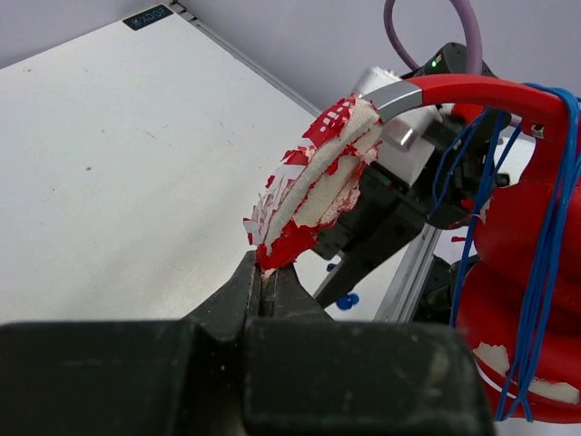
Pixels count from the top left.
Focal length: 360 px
How far from the camera would you say the spot at (418, 45) is? Give it in m. 0.613 m
How far from the camera would you say the spot at (334, 75) is? Give it in m. 0.726 m
How far from the camera would you say the spot at (91, 51) is? Give it in m. 0.618 m
How far from the camera would you say the spot at (379, 134) is? Give it in m. 0.109 m
How far from the camera would you say the spot at (334, 163) is? Give it in m. 0.111 m
